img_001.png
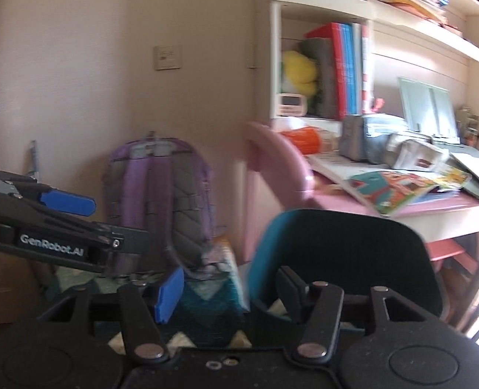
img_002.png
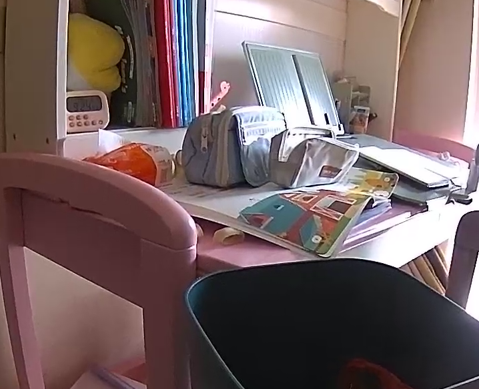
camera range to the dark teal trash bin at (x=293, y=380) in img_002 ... 49.6 centimeters
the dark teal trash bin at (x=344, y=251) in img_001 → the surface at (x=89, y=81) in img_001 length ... 89.8 centimeters
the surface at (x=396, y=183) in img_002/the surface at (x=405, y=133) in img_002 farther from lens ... The surface at (x=405, y=133) in img_002
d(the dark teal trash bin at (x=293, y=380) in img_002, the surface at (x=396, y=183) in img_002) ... 43.7 centimeters
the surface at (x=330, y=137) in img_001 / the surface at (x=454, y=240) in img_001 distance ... 115.5 centimeters
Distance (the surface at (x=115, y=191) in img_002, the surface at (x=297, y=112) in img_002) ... 70.8 centimeters
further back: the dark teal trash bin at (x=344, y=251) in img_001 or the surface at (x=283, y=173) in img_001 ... The surface at (x=283, y=173) in img_001
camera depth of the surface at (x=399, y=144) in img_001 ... 50.5 centimeters
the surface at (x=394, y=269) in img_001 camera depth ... 36.4 centimeters
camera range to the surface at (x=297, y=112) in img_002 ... 116.5 centimeters
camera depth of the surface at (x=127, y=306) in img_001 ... 7.4 centimeters
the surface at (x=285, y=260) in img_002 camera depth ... 51.2 centimeters
